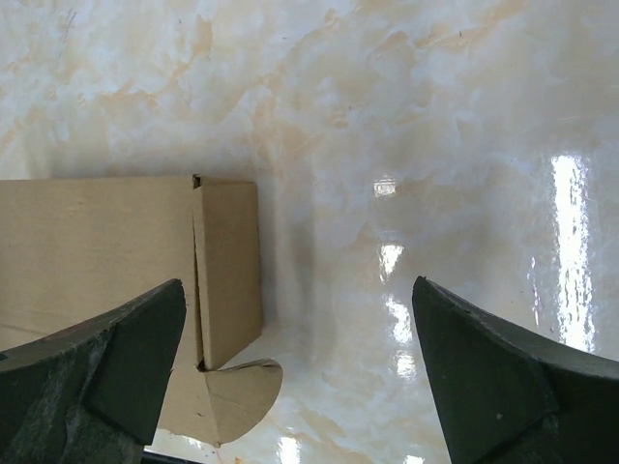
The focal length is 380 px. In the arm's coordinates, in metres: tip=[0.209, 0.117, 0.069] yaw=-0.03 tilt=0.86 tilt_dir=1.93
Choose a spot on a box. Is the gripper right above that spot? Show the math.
Box: at (116, 251)
Going straight down, the gripper lands at: (346, 262)
Gap right in the picture ≈ -0.105 m
Gap up in the picture ≈ 0.007 m
Picture right, in the arm's axes = (cos(yaw), sin(yaw)) = (cos(-0.03), sin(-0.03)) = (1.000, -0.030)
Picture up, in the arm's axes = (-sin(yaw), cos(yaw)) = (0.030, 1.000)
Move = gap right × picture right + gap up × picture up = -0.105 × (1.000, -0.030) + 0.007 × (0.030, 1.000) = (-0.105, 0.010) m
New position = tip + move = (0.209, 0.117) + (-0.105, 0.010) = (0.104, 0.127) m
Length of the move = √((-0.105)² + 0.010²) = 0.105 m
Lined up (within 0.02 m)? 0.105 ≥ 0.02, so no
